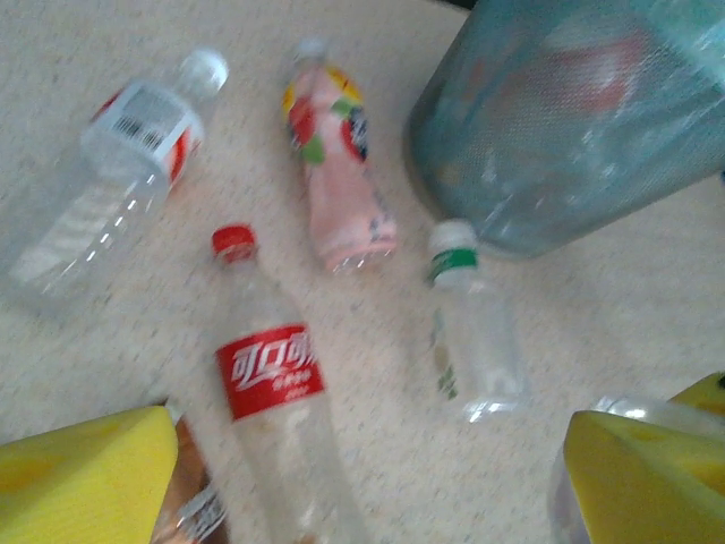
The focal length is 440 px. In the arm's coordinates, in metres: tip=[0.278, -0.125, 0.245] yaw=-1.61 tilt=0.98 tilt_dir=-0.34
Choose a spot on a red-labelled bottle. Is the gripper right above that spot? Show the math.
Red-labelled bottle: pixel (273, 379)
Going straight down, the gripper lands at: (223, 462)
Gap right in the image ≈ 0.014 m
Gap up in the image ≈ 0.044 m
Image right, in the arm's axes = (cos(yaw), sin(yaw)) = (cos(-1.61), sin(-1.61)) = (-0.039, -0.999)
Image up, in the arm's axes = (-sin(yaw), cos(yaw)) = (0.999, -0.039)
Move = gap right × image right + gap up × image up = 0.014 × (-0.039, -0.999) + 0.044 × (0.999, -0.039) = (0.043, -0.016) m
Target = tip + move = (0.278, -0.125) + (0.043, -0.016) = (0.321, -0.141) m
Length of the move = √(0.043² + (-0.016)²) = 0.046 m
Lined up (within 0.02 m)? 0.046 ≥ 0.02, so no
